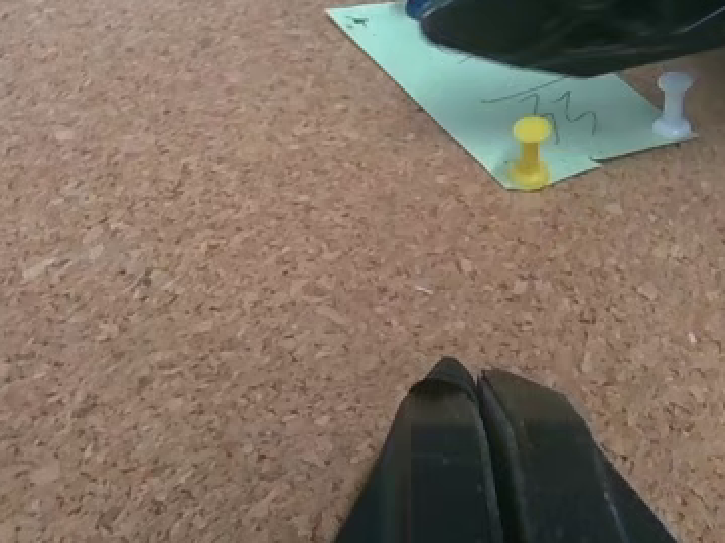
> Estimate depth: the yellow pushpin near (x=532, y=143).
Somewhere near 0.143 m.
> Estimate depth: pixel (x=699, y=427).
Somewhere near 0.109 m.
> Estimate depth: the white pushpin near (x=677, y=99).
Somewhere near 0.158 m.
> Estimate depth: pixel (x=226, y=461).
Somewhere near 0.101 m.
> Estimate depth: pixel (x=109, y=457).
Somewhere near 0.100 m.
